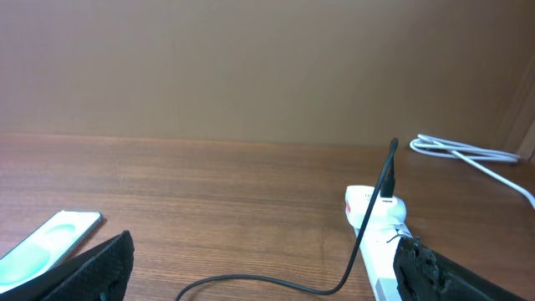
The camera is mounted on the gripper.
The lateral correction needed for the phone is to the left.
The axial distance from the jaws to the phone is 18.5 centimetres.
